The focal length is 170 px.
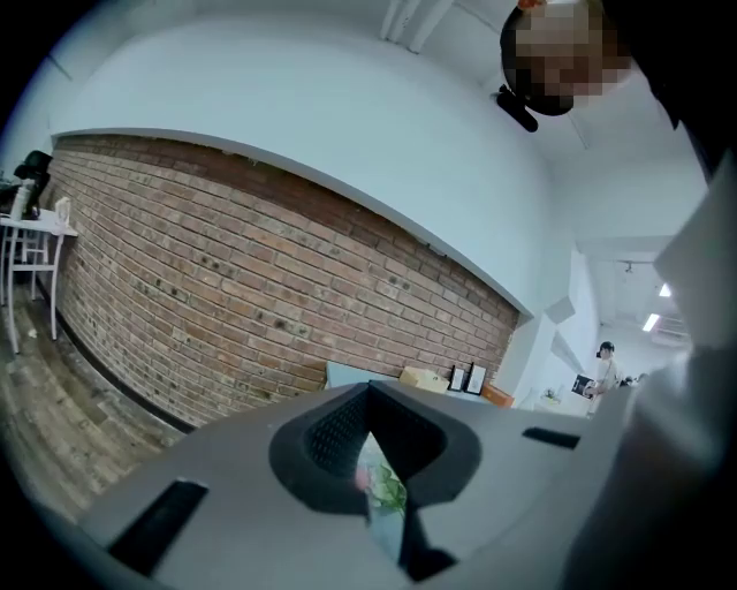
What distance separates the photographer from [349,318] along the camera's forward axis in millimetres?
759

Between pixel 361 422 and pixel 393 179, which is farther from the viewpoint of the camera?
pixel 393 179

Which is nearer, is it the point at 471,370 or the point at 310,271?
the point at 310,271

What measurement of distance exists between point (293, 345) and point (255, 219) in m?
0.55

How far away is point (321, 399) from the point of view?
8.2 cm

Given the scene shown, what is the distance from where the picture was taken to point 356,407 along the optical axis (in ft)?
0.30

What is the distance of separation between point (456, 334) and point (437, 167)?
89.7 centimetres

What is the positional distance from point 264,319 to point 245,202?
0.50m

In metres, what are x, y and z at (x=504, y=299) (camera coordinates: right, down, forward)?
(0.994, 0.025, 1.076)

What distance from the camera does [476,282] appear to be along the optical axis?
0.96 metres

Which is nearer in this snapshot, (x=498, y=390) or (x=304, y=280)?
(x=304, y=280)

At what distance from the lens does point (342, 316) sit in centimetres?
74.9

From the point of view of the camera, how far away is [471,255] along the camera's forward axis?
0.76 m

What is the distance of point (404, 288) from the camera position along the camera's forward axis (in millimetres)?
825

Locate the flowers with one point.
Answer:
[382, 490]

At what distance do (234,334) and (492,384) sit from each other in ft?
5.71

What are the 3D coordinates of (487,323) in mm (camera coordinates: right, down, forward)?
(807, 187, 1035)

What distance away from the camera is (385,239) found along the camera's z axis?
0.77 metres
